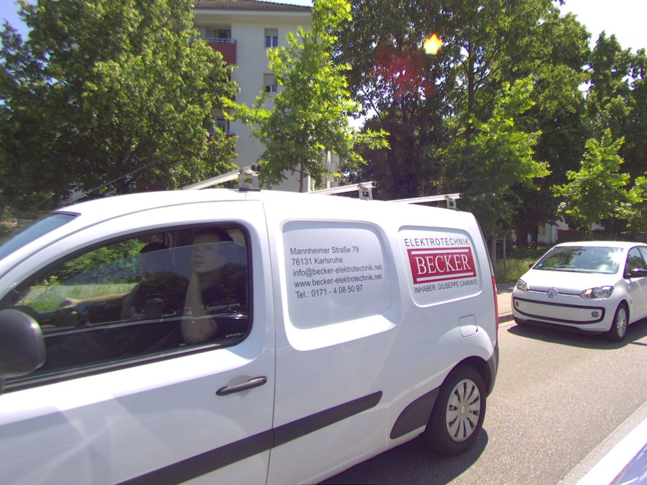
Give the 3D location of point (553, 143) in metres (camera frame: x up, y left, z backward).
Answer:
(5.66, -13.73, -23.18)

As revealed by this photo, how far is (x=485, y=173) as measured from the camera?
42.5 ft

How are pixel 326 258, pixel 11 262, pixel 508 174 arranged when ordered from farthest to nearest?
pixel 508 174 → pixel 326 258 → pixel 11 262

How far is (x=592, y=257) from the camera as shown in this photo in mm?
8353

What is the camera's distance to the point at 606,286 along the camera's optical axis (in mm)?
5850

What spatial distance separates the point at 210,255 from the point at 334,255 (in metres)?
0.73

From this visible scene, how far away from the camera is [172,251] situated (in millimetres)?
1735

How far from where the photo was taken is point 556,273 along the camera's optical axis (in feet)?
21.2

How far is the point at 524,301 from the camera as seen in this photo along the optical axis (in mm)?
6503

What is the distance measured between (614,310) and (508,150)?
7.83 meters

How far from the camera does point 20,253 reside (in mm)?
1449

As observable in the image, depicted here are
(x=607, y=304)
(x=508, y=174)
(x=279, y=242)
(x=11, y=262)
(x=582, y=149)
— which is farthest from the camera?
(x=582, y=149)

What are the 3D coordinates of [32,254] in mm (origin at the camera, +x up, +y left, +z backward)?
(-38, 1015, -1457)

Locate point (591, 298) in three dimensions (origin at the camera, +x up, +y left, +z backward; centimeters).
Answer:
(-79, -396, -574)

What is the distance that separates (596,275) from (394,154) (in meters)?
10.9

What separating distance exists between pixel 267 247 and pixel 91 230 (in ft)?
2.37

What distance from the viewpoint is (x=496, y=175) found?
42.1 feet

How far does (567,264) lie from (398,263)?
687 centimetres

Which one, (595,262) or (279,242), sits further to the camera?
(595,262)

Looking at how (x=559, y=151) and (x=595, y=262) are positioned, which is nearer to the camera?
(x=595, y=262)

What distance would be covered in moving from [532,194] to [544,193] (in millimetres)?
919

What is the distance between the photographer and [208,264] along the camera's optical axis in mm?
2066

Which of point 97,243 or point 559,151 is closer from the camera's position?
point 97,243
